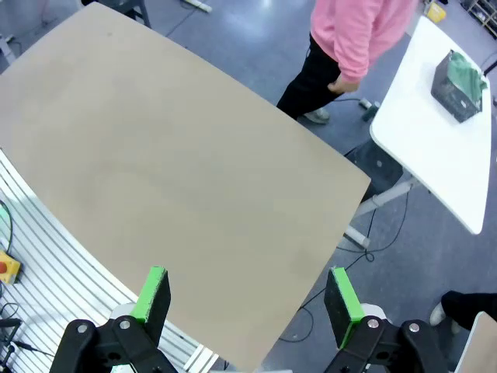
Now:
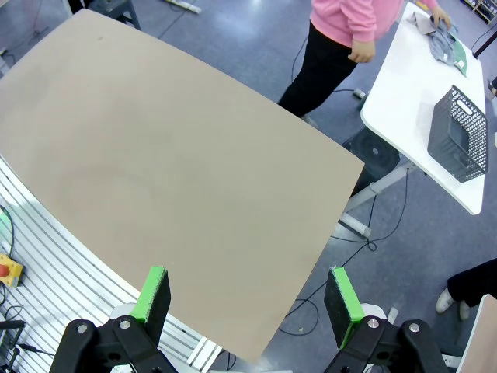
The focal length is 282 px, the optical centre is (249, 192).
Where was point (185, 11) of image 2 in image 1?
[196, 9]
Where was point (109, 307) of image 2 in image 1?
[107, 309]
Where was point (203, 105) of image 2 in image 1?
[212, 110]
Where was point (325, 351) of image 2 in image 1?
[318, 358]
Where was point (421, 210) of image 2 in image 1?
[420, 223]
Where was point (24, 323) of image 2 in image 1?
[20, 321]
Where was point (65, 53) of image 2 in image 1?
[73, 47]
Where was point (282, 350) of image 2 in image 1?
[277, 355]
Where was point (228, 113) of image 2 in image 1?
[238, 120]
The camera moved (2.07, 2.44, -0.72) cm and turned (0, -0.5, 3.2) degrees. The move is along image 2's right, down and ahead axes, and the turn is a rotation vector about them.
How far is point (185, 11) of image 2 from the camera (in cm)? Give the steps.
Match in image 1: (196, 9)
Lens distortion: too large to triangulate
Depth: about 206.5 cm
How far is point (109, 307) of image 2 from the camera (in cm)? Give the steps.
Match in image 1: (107, 309)
Lens distortion: too large to triangulate
Depth: about 64.8 cm
